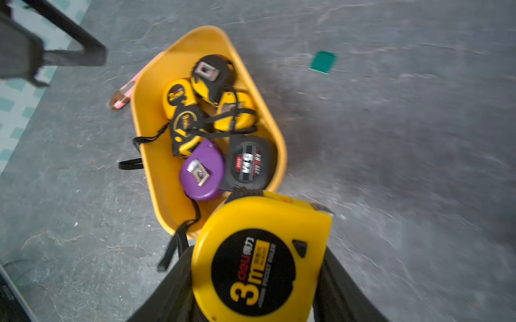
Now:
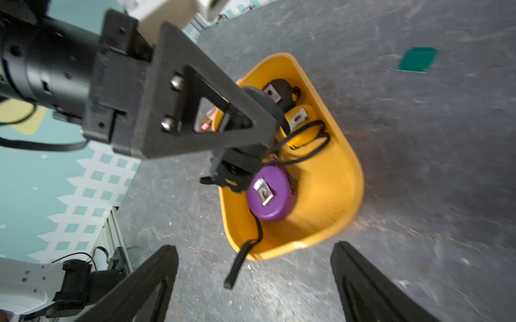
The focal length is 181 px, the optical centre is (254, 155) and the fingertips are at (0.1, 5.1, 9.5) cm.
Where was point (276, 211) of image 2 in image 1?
[212, 190]
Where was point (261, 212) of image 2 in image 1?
[197, 193]
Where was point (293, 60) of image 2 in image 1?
[224, 38]
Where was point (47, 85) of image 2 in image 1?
out of view
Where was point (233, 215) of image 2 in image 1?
[165, 198]
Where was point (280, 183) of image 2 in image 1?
[215, 162]
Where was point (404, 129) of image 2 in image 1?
[312, 119]
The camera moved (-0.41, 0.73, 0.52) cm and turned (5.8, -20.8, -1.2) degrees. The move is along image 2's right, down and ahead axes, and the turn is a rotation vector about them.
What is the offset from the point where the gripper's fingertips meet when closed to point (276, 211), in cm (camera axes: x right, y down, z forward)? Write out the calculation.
Same point in image 1: (212, 190)
Lens distortion: small
Without the rotation = (212, 190) rotated by (-5.8, 20.8, 1.2) degrees = (278, 209)
Disparity in x = 278 - 276 = 2 px, too small to triangulate
Estimated depth ≈ 22.6 cm
Right of the camera ≈ 2.8 cm
Down from the camera ≈ 6.5 cm
Offset = (right, down, depth) - fingertips = (2.8, 6.5, 22.6) - (0.1, 5.1, 9.5) = (2.7, 1.4, 13.1) cm
Between the fingers? no
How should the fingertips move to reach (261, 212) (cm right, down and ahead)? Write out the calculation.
Same point in image 1: (197, 193)
Lens distortion: small
Without the rotation = (197, 193) rotated by (-5.8, 20.8, 1.2) degrees = (263, 210)
Disparity in x = 263 - 261 = 2 px, too small to triangulate
Estimated depth ≈ 23.8 cm
Right of the camera ≈ 1.0 cm
Down from the camera ≈ 7.0 cm
Offset = (right, down, depth) - fingertips = (1.0, 7.0, 23.8) - (0.1, 5.1, 9.5) = (0.9, 1.9, 14.3) cm
Between the fingers? no
